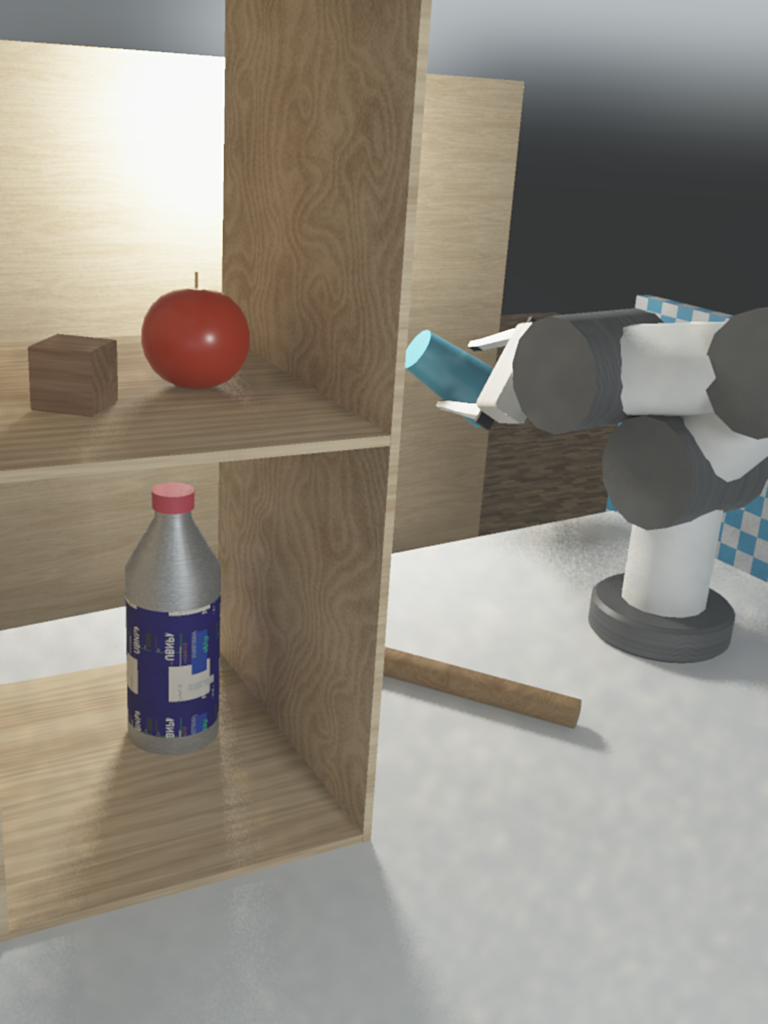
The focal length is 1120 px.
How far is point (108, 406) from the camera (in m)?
0.679
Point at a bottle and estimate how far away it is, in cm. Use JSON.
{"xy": [173, 630], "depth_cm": 79.7}
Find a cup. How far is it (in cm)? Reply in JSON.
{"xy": [447, 369], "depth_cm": 124.2}
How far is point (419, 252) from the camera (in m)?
1.464
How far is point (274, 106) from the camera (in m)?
0.755
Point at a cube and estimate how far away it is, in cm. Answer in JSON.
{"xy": [73, 374], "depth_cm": 64.8}
